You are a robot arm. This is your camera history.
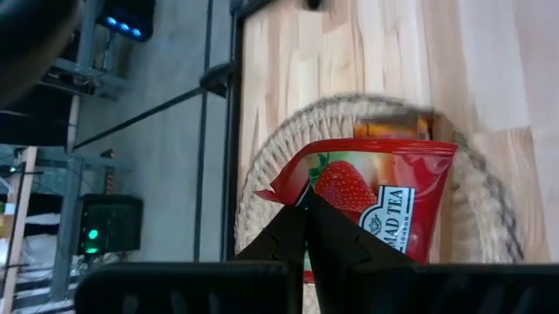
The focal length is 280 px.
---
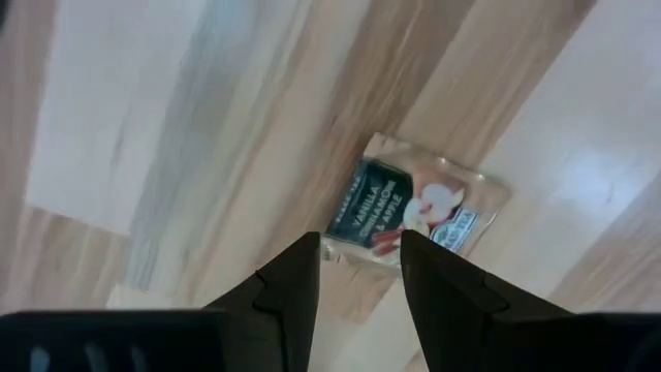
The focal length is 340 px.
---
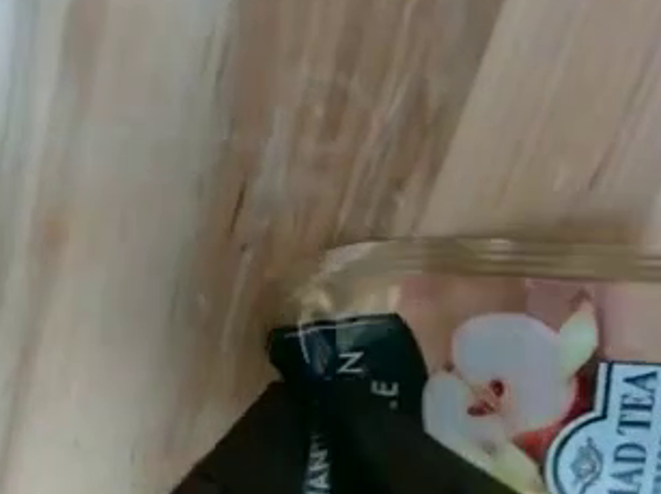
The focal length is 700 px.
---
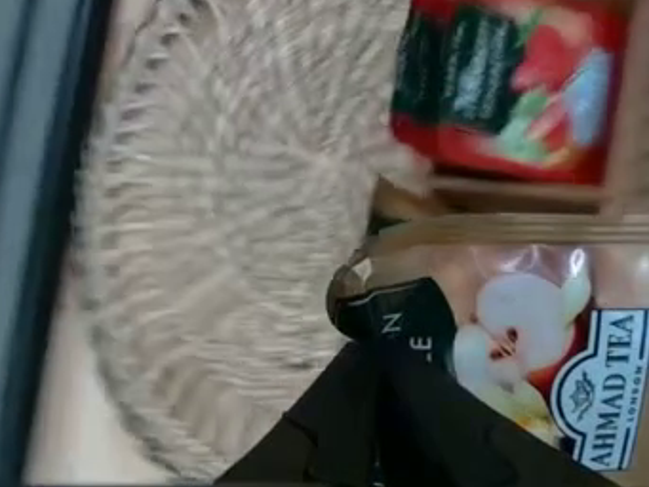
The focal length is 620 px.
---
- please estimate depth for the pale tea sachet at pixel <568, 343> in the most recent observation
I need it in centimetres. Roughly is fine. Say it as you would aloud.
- eleven centimetres
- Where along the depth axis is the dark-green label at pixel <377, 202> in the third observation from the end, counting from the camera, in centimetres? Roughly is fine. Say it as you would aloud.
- fifteen centimetres
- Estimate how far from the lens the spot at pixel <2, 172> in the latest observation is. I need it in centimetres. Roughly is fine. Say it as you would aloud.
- one hundred seventy-eight centimetres
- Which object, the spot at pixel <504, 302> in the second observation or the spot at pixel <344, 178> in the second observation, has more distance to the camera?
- the spot at pixel <344, 178> in the second observation
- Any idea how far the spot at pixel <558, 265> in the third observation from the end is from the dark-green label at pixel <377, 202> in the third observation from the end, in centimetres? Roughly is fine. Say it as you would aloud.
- twelve centimetres
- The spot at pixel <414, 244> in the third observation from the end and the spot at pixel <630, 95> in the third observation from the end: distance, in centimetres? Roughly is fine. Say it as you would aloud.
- thirteen centimetres
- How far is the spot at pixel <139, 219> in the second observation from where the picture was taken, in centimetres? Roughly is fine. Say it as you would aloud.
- fifteen centimetres
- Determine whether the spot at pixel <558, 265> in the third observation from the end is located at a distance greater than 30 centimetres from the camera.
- nope
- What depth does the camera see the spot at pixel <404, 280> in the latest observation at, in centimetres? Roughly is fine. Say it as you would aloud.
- ten centimetres
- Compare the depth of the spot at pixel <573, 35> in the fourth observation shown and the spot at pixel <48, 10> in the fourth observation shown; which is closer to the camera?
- the spot at pixel <573, 35> in the fourth observation shown
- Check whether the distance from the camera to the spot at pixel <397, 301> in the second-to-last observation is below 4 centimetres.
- nope
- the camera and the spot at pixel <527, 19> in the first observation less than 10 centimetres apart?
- nope
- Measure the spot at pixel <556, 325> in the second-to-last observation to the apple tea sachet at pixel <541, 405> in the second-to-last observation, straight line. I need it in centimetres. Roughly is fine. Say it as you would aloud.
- one centimetre
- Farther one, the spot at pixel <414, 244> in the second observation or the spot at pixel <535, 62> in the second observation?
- the spot at pixel <535, 62> in the second observation
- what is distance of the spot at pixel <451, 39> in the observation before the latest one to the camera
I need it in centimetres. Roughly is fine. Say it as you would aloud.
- nine centimetres
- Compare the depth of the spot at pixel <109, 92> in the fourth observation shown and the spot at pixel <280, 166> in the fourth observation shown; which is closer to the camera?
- the spot at pixel <280, 166> in the fourth observation shown
